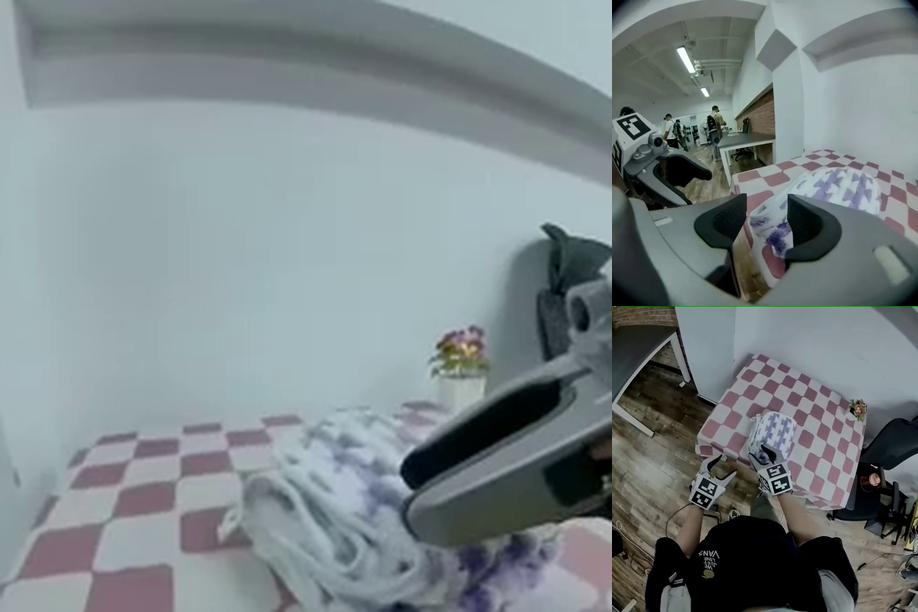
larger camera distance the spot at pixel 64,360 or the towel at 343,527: The spot at pixel 64,360.
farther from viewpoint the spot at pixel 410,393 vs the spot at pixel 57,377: The spot at pixel 410,393.
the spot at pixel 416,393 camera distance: 34.1 inches.
